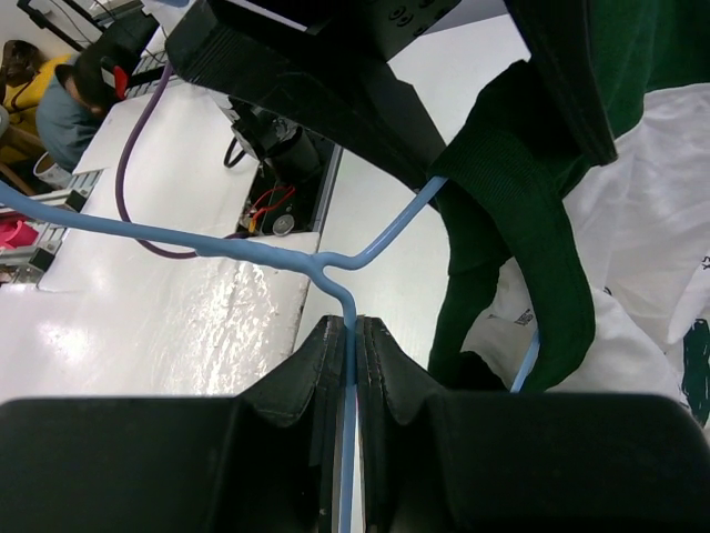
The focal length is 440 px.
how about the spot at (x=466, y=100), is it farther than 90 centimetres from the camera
No
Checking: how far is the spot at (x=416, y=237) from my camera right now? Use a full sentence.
The spot at (x=416, y=237) appears at a camera distance of 46.1 centimetres.
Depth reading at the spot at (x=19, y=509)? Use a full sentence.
Seen from the camera, the spot at (x=19, y=509) lies at a depth of 2.9 centimetres.
